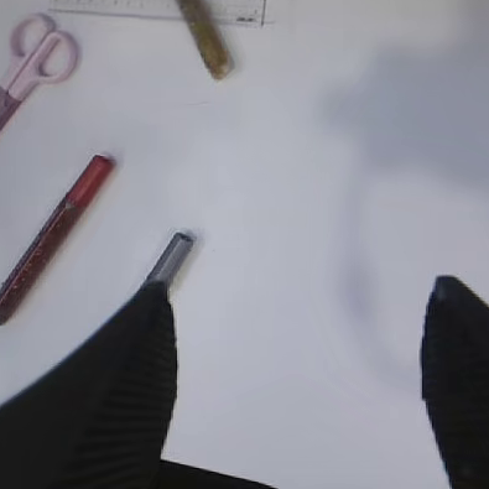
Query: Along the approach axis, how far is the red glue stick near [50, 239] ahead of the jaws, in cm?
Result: 22.9 cm
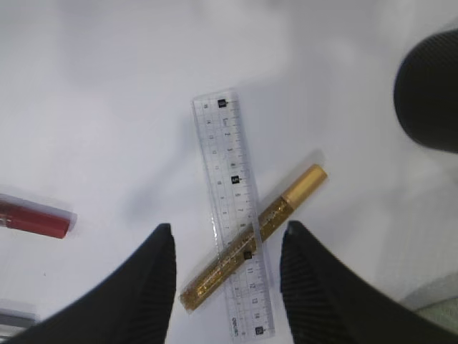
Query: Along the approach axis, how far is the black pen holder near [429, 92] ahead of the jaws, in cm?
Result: 10.5 cm
